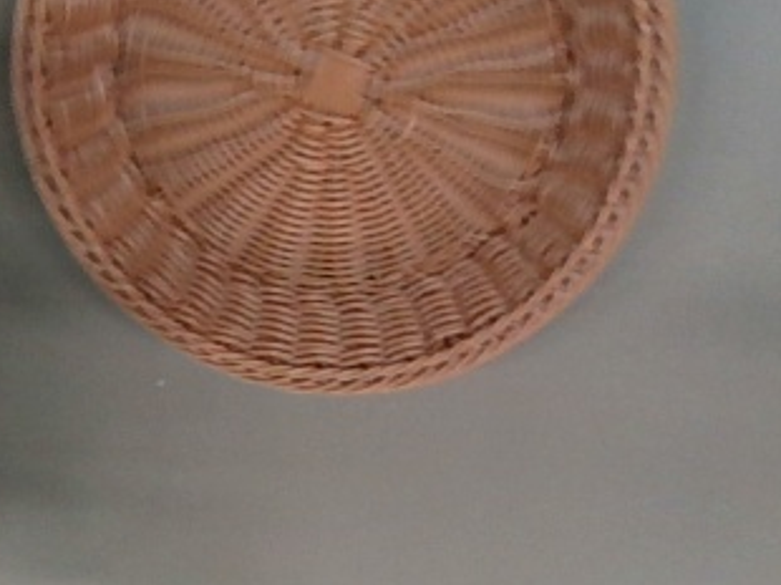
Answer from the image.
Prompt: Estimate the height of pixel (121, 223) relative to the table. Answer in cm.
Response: 3.5

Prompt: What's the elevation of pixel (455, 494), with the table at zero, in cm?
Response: 0.0

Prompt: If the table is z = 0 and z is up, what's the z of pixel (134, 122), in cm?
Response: 1.5

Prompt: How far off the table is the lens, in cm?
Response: 50.1

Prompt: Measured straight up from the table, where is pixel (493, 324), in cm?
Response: 5.3

